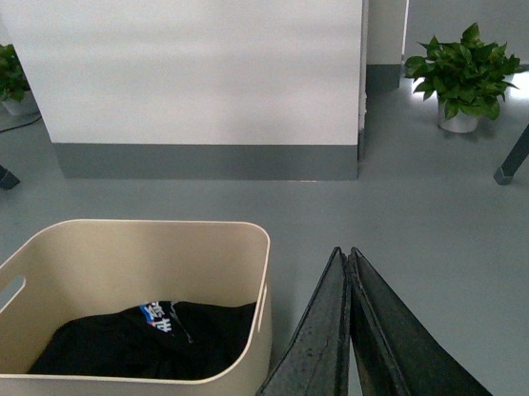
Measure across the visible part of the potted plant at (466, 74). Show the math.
Physical size ≈ 33.1 cm
Edges: (443, 42), (497, 117)
Size in pixels = √((497 − 443)² + (117 − 42)²) = 92 px
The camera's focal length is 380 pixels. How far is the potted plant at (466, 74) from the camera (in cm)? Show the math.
Depth = focal length × physical size ÷ size in pixels = 380 × 33.1 ÷ 92 = 136.7 cm
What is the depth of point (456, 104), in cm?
127.7
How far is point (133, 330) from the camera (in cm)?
60.7
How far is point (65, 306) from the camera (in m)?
0.619
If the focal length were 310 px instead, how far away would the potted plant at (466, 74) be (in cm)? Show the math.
Depth = focal length × physical size ÷ size in pixels = 310 × 33.1 ÷ 92 = 111.5 cm
